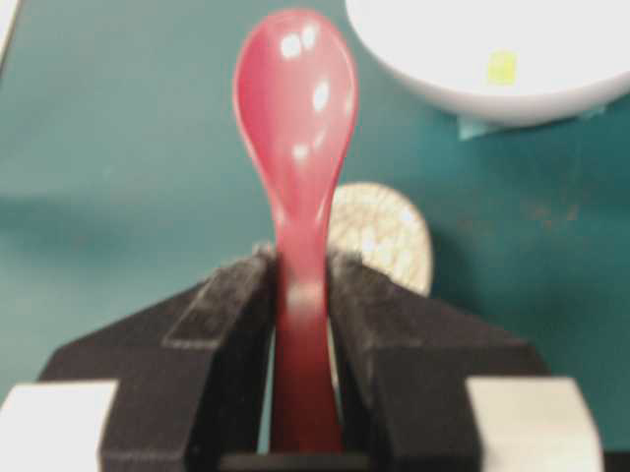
> Does the spot at pixel [199, 208] appear deeper in the image than the spot at pixel [605, 326]?
Yes
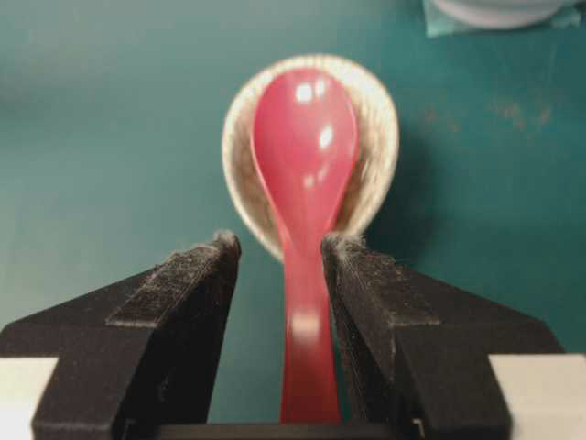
> Does the spot at pixel [76, 267] appear deeper in the image than the spot at pixel [449, 342]?
Yes
